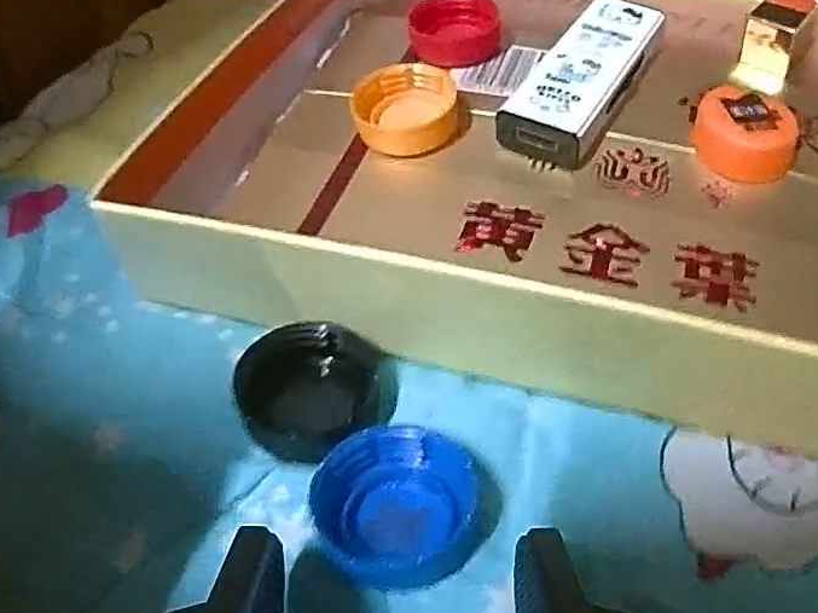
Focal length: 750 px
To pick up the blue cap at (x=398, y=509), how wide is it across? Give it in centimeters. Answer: 3.3 cm
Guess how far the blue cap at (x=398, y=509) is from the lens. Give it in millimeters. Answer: 141 mm
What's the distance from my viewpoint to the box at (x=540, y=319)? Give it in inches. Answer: 5.3 in
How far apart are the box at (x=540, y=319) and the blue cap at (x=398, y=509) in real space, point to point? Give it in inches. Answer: 1.8 in
